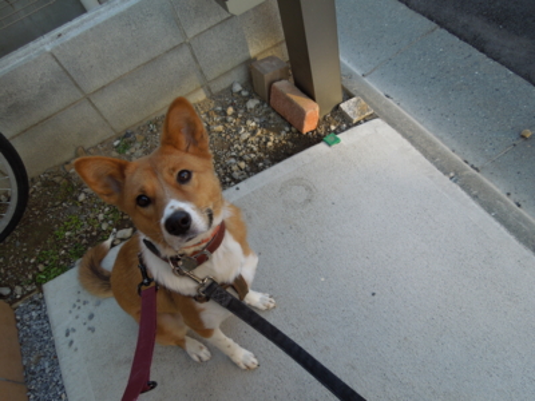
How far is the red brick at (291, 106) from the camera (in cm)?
140.3
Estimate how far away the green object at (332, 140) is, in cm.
133.9
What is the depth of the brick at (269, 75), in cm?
148.2
